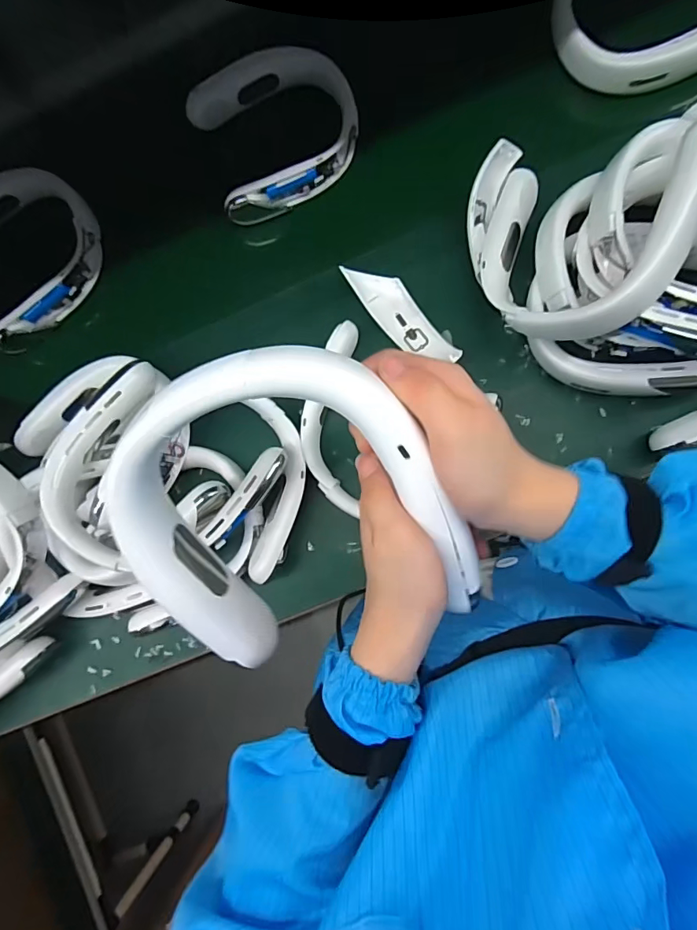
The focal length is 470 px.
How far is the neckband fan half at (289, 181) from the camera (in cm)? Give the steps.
Opposite edges: (195, 127), (339, 68)
Physical size ≈ 20.1 cm
Size in pixels = √((339 − 195)² + (127 − 68)²) = 156 px
Depth = focal length × physical size ÷ size in pixels = 470 × 20.1 ÷ 156 = 60.6 cm
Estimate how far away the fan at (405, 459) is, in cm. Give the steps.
Opposite edges: (117, 544), (432, 461)
Physical size ≈ 18.9 cm
Size in pixels = √((432 − 117)² + (544 − 461)²) = 326 px
Depth = focal length × physical size ÷ size in pixels = 470 × 18.9 ÷ 326 = 27.2 cm
